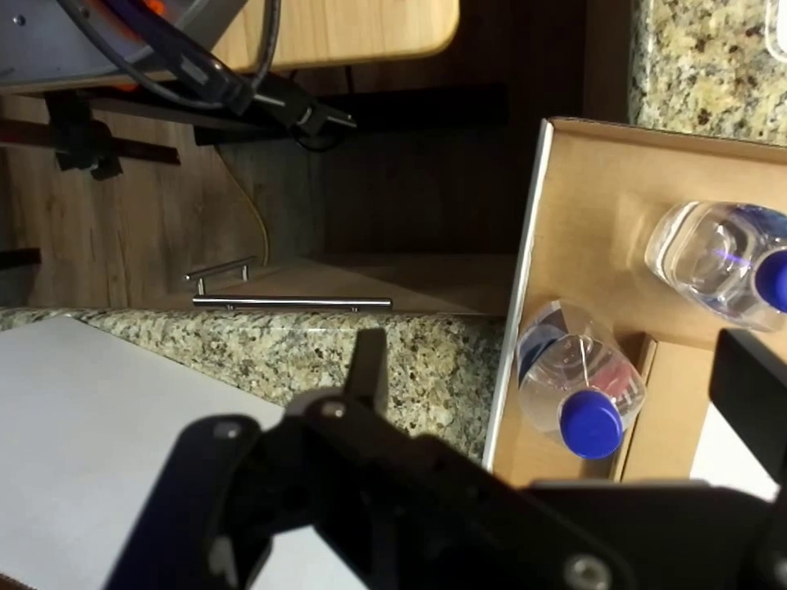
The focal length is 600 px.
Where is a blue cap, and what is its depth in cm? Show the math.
Position in the image: (589, 420)
Opposite edges: (591, 390), (591, 458)
Apparent size = 458 - 390 = 68 px
Physical size ≈ 3.4 cm
Distance = focal length · physical size / apparent size = 600 · 3.4 / 68 = 30.0 cm
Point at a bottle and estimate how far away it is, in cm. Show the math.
Position in the image: (735, 255)
Opposite edges: (718, 315), (771, 209)
Apparent size = √((771 - 718)² + (315 - 209)²) = 119 px
Physical size ≈ 6.3 cm
Distance = focal length · physical size / apparent size = 600 · 6.3 / 119 = 31.8 cm
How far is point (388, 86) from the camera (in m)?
1.30
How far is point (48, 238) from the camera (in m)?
1.48
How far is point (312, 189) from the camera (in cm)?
136.9
